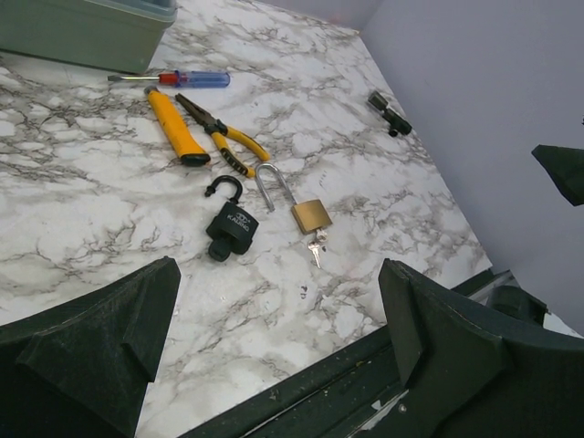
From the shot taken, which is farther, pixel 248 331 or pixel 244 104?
pixel 244 104

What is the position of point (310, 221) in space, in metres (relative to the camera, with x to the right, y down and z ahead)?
(0.023, -0.003, 0.538)

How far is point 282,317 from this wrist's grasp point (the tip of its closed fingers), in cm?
32.2

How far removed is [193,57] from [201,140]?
174mm

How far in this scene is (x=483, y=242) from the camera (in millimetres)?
828

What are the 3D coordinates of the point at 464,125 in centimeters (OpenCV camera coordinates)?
(39.2, -22.6, 82.0)

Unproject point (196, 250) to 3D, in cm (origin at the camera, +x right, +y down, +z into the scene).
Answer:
(-11.9, 3.3, 43.3)

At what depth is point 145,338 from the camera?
0.119 metres

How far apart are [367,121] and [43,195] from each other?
2.036ft

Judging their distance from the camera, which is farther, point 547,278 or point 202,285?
point 547,278

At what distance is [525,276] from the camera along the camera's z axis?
755mm

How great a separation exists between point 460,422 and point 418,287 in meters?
0.038

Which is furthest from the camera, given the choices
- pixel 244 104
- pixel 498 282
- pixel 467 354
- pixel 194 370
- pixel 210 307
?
pixel 498 282

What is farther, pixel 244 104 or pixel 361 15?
pixel 361 15

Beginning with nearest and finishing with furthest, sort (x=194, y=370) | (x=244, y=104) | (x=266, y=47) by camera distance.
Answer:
(x=194, y=370)
(x=244, y=104)
(x=266, y=47)

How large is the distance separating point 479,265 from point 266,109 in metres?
0.551

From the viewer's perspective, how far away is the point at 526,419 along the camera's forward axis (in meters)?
0.063

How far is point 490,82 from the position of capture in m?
0.766

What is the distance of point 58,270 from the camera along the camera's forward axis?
13.62 inches

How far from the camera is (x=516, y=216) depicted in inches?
30.20

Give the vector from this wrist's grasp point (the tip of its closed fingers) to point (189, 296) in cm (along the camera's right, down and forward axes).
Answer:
(-11.3, 6.3, 25.4)

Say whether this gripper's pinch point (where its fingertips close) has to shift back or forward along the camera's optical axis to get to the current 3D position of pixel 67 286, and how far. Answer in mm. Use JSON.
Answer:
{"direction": "forward", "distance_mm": 195}

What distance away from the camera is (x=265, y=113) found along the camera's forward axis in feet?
2.012

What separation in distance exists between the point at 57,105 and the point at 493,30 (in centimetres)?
81.8

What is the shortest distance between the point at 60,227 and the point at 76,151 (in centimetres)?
9.8

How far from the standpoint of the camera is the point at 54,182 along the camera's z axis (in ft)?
1.248

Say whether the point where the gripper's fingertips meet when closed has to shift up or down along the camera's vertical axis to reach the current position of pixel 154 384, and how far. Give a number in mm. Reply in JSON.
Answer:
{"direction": "down", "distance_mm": 139}
